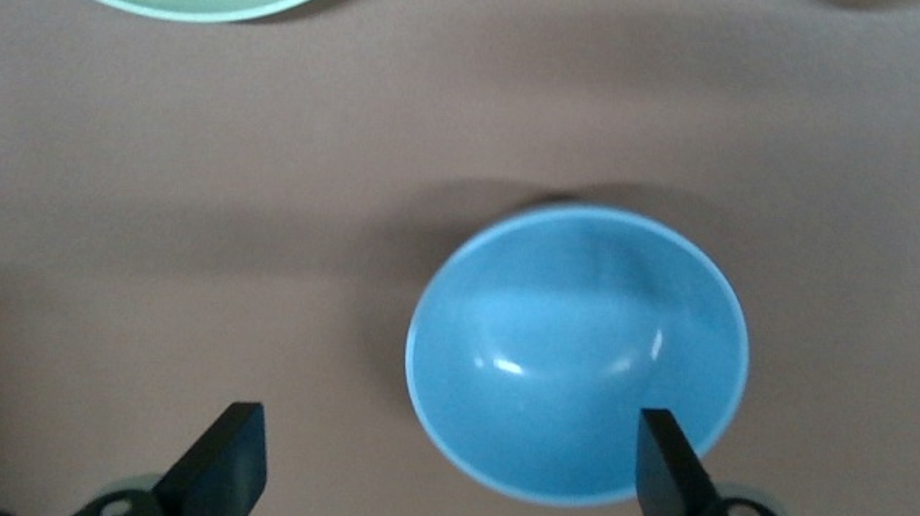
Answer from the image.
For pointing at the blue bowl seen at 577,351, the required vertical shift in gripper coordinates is down.
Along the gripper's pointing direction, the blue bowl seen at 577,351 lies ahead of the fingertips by 0.138 metres.
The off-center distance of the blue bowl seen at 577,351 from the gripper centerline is 0.051 metres right.
